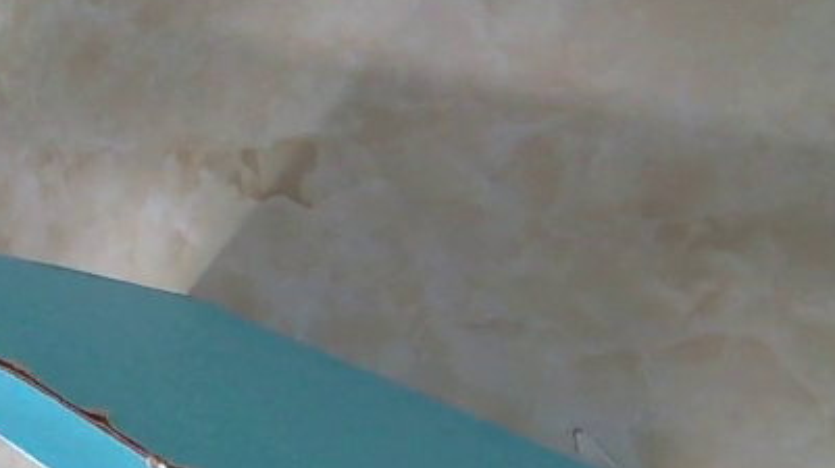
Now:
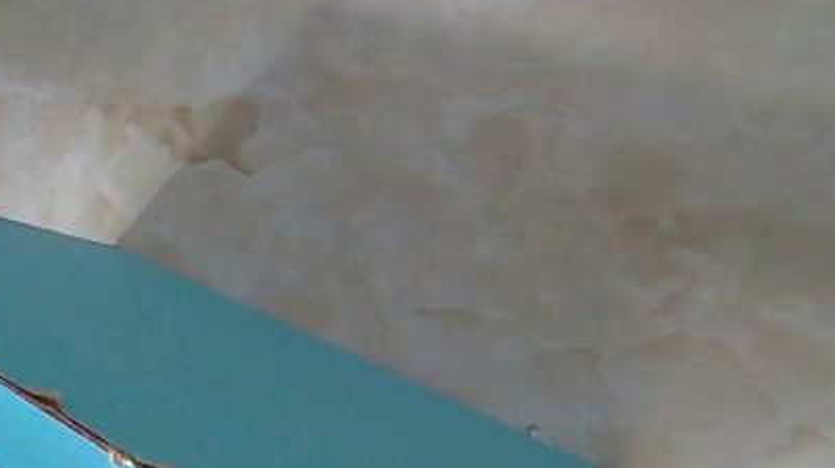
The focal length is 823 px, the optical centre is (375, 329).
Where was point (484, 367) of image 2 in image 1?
[530, 374]
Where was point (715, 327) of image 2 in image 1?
[750, 325]
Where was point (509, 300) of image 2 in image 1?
[551, 310]
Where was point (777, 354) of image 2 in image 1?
[813, 348]
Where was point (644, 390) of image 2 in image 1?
[684, 389]
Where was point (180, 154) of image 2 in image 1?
[247, 192]
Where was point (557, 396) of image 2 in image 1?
[600, 398]
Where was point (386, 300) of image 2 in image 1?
[437, 316]
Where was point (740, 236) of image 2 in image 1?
[770, 236]
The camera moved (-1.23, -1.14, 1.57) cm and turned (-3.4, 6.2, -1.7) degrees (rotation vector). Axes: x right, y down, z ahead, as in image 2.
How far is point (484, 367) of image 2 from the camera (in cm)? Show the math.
Match in image 1: (530, 374)
Lens distortion: small
Without the rotation = (530, 374) rotated by (3.4, -6.2, 1.7) degrees = (438, 328)
Disparity in x = 438 − 484 = -46 px
Pixels from centre = 438 − 375 = 63 px
Depth = (focal length × move right − pixels from centre × move ahead) / disparity = (823 × (-1.23) − 63 × 1.57) / (-46) = (-1012.29 − 98.91) / (-46) = -1111.2 / (-46) = 24.2 cm
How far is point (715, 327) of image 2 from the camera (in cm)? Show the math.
Match in image 1: (750, 325)
Lens distortion: small
Without the rotation = (750, 325) rotated by (3.4, -6.2, 1.7) degrees = (648, 287)
Disparity in x = 648 − 715 = -67 px
Pixels from centre = 648 − 375 = 273 px
Depth = (focal length × move right − pixels from centre × move ahead) / disparity = (823 × (-1.23) − 273 × 1.57) / (-67) = (-1012.29 − 428.61) / (-67) = -1440.9 / (-67) = 21.5 cm
